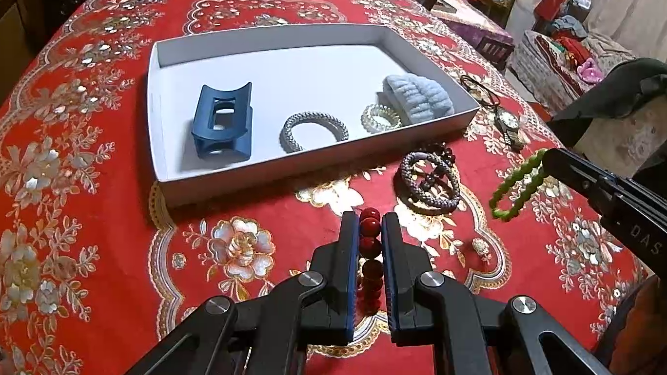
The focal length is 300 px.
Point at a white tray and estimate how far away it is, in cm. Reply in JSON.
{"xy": [332, 68], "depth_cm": 36.8}
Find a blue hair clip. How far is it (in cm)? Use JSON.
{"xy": [234, 137], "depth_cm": 21.5}
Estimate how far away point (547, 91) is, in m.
2.32
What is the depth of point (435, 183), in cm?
27.9
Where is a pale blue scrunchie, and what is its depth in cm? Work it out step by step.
Pixel: (416, 97)
Edges: (389, 102), (445, 90)
Span in pixels = sqrt((445 - 389)^2 + (102 - 90)^2) = 57 px
True span: about 6.3 cm
Depth = focal length * true span / span in pixels = 300 * 6.3 / 57 = 33.2 cm
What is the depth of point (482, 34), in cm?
202.3
